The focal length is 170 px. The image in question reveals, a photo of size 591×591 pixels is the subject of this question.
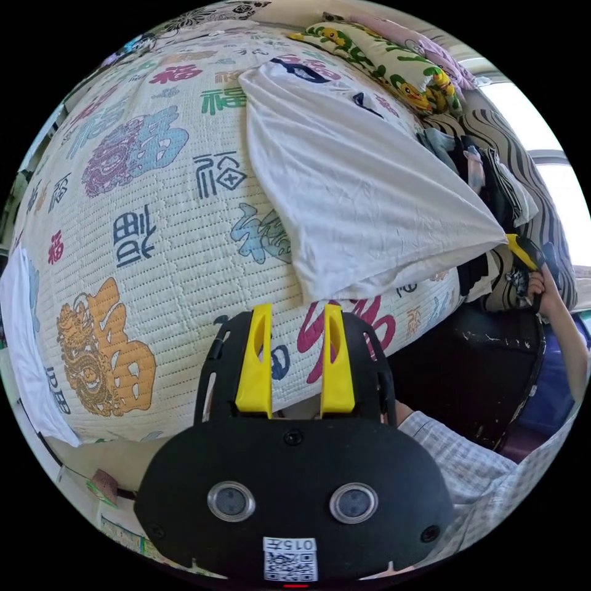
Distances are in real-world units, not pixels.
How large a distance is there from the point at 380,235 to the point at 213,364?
255 millimetres

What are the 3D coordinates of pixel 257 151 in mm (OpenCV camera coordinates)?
(-46, -176, 154)

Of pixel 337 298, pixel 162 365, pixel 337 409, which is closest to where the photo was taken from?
pixel 337 409

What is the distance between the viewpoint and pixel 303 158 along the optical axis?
175 mm

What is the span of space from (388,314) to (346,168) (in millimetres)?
223

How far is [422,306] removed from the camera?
0.28 metres

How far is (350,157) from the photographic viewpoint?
202 millimetres

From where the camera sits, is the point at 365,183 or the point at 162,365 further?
the point at 365,183

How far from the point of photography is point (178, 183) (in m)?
0.13

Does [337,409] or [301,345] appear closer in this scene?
[337,409]

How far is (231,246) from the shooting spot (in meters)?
0.16

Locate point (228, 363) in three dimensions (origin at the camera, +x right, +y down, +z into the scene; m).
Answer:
(-0.033, 0.030, 0.077)

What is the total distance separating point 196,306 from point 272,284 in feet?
0.27

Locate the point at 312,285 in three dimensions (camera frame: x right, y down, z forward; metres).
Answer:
(0.017, -0.017, 0.187)

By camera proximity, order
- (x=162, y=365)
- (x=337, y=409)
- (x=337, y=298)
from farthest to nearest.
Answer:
(x=337, y=298)
(x=162, y=365)
(x=337, y=409)

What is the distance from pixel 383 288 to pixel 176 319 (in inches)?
10.14

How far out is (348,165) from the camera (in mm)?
201

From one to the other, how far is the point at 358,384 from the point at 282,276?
0.441 feet

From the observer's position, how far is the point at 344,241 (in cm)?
20.2

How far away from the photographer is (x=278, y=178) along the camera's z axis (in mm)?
168

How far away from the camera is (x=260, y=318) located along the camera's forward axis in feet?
0.34

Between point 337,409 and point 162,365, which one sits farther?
point 162,365

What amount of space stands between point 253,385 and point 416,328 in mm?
321
